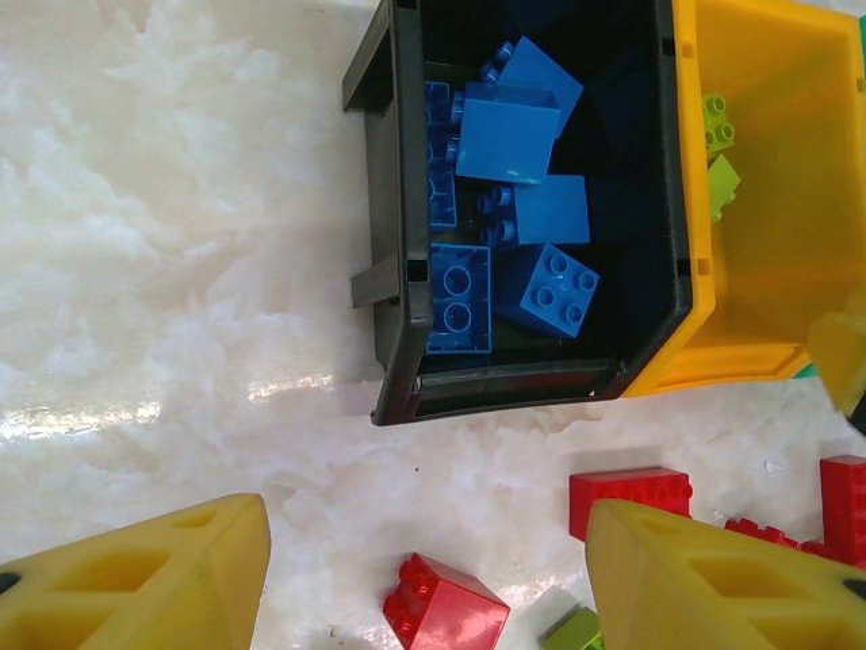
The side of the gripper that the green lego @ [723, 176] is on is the right.
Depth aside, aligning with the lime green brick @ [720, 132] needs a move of 163 mm to the right and 42 mm up.
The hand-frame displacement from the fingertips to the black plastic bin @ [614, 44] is 82 mm to the right, 83 mm up and 195 mm forward.
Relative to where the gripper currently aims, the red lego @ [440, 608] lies 5 mm to the right and 127 mm down.
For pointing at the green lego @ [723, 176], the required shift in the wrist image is up.
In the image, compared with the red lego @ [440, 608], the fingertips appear higher.
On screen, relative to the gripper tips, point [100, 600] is lower.
